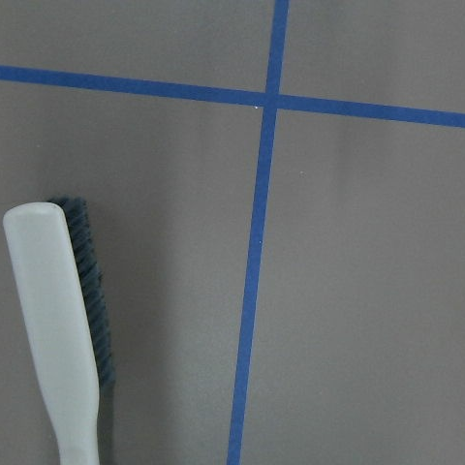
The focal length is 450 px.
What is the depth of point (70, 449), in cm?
30.8
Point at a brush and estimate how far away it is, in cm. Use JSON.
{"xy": [57, 275], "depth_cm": 28.3}
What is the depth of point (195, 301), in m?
0.34
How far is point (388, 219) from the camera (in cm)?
33.2
